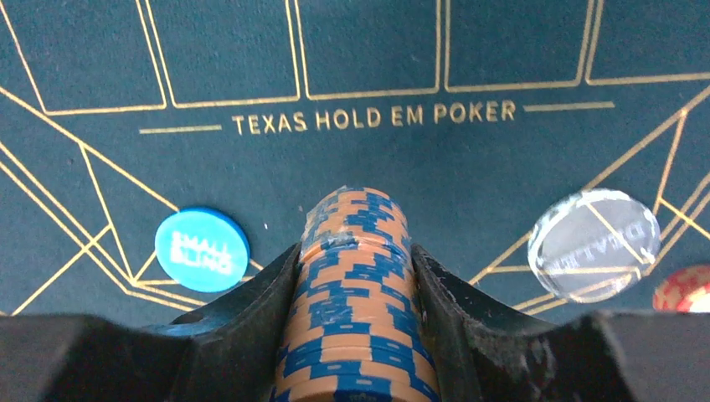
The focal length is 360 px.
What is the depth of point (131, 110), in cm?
16.9
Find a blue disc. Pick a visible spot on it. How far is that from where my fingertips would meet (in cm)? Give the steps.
Where the fingertips would meet: pixel (356, 249), depth ≈ 14.9 cm
Blue disc: pixel (200, 239), depth ≈ 19.1 cm
Ahead = object depth − fingertip depth = 19.1 − 14.9 = 4.2 cm
Right of the fingertips ≈ -8.3 cm
Down from the fingertips ≈ 0.0 cm
Distance = √(ahead² + right² + down²) = √(4.2² + (-8.3)² + 0.0²) = 9.3 cm
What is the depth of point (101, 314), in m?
0.220
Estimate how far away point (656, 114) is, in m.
0.166
